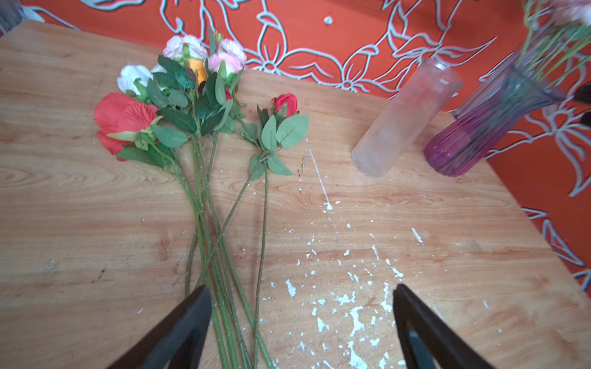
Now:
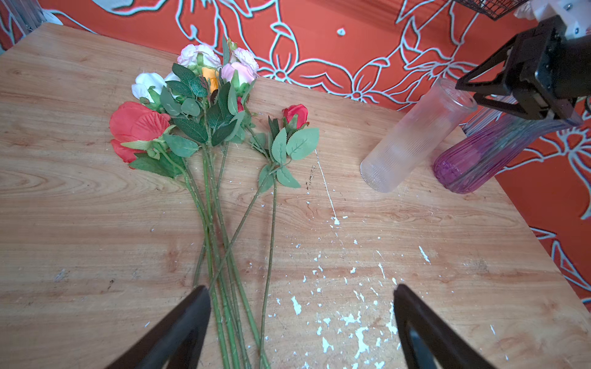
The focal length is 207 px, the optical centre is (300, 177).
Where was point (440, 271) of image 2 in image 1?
[433, 251]
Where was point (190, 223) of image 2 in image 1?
[182, 212]
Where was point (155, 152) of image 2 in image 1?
[143, 143]
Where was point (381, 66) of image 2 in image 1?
[370, 54]
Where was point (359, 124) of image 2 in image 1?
[350, 112]
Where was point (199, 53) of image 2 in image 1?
[185, 45]
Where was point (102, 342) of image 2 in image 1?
[95, 329]
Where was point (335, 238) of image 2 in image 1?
[328, 222]
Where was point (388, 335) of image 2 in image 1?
[383, 313]
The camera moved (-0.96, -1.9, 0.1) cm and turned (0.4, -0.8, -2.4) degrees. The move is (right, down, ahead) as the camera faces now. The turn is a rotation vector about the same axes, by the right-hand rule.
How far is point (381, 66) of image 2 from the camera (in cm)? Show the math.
Same point in image 1: (370, 54)
Lens distortion: small, but non-square pixels can throw off triangulation
Depth by eye ≈ 56.1 cm
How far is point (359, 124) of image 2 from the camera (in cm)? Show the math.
Same point in image 1: (350, 112)
Lens distortion: small
Without the rotation = (350, 112) rotated by (-0.4, 0.8, 2.4) degrees = (356, 116)
Shift in y = 116 - 124 = -8 px, too small to triangulate
Depth by eye ≈ 54.2 cm
